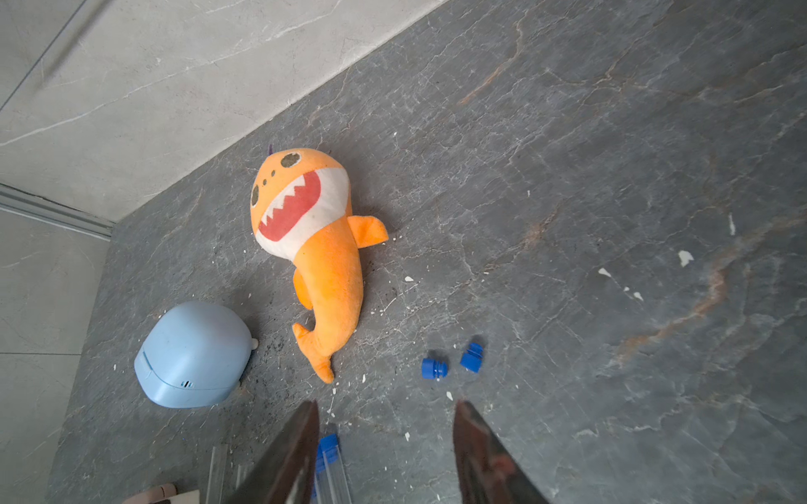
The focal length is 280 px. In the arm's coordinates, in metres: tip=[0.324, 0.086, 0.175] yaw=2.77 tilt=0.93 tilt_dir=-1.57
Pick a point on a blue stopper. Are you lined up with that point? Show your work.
Blue stopper: at (472, 358)
Spot straight below the gripper: (477, 391)
Gap right in the picture ≈ 0.000 m
Gap up in the picture ≈ 0.024 m
Picture right, in the arm's axes = (cos(yaw), sin(yaw)) = (cos(2.77), sin(2.77)) = (-0.932, 0.363)
Picture up, in the arm's axes = (-sin(yaw), cos(yaw)) = (-0.363, -0.932)
Move = gap right × picture right + gap up × picture up = 0.000 × (-0.932, 0.363) + 0.024 × (-0.363, -0.932) = (-0.009, -0.022) m
Goal = tip + move = (0.324, 0.086) + (-0.009, -0.022) = (0.315, 0.064) m
Distance to move = √((-0.009)² + (-0.022)²) = 0.024 m
Lined up (within 0.02 m)? 0.024 ≥ 0.02, so no
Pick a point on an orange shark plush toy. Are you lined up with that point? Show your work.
Orange shark plush toy: at (307, 226)
Spot straight below the gripper: (477, 391)
Gap right in the picture ≈ -0.128 m
Gap up in the picture ≈ 0.132 m
Picture right, in the arm's axes = (cos(yaw), sin(yaw)) = (cos(2.77), sin(2.77)) = (-0.932, 0.363)
Picture up, in the arm's axes = (-sin(yaw), cos(yaw)) = (-0.363, -0.932)
Move = gap right × picture right + gap up × picture up = -0.128 × (-0.932, 0.363) + 0.132 × (-0.363, -0.932) = (0.071, -0.169) m
Goal = tip + move = (0.324, 0.086) + (0.071, -0.169) = (0.395, -0.083) m
Distance to move = √(0.071² + (-0.169)²) = 0.183 m
Lined up (within 0.02 m)? 0.183 ≥ 0.02, so no
